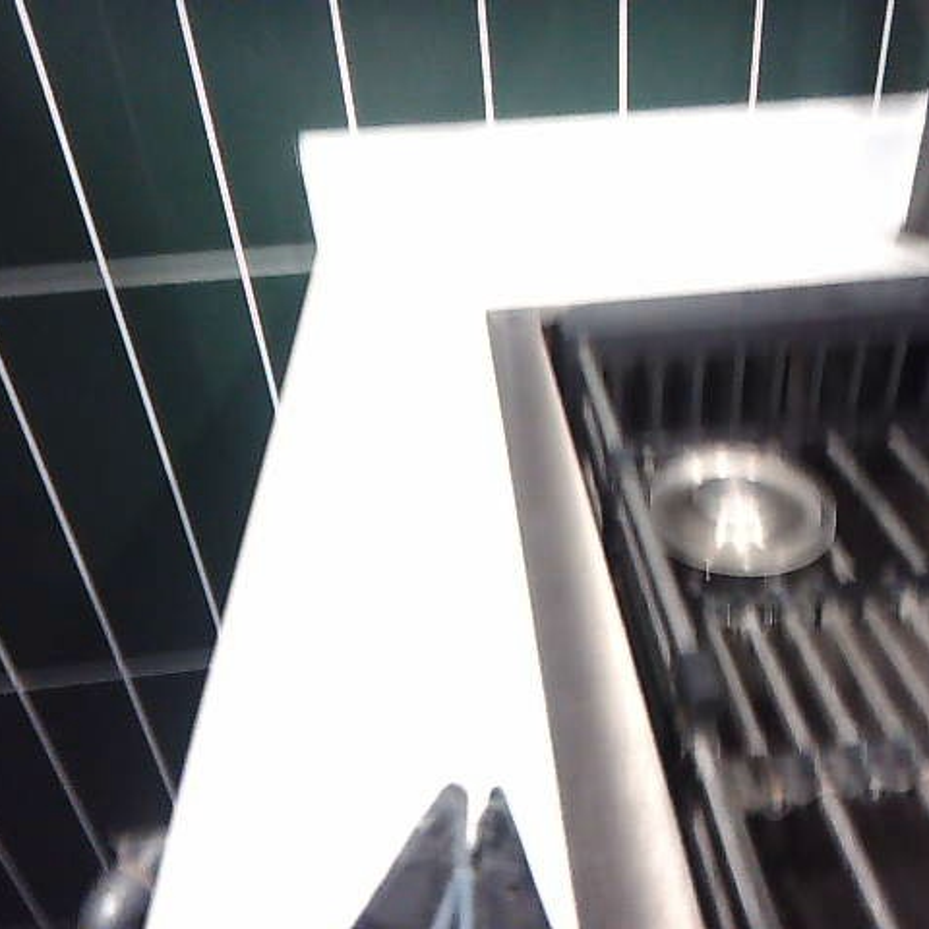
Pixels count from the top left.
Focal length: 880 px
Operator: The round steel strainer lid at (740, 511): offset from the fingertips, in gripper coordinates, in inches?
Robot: 3.3 in to the right, 4.7 in down, 10.0 in forward.
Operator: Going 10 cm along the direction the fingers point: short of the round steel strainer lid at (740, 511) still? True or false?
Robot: True
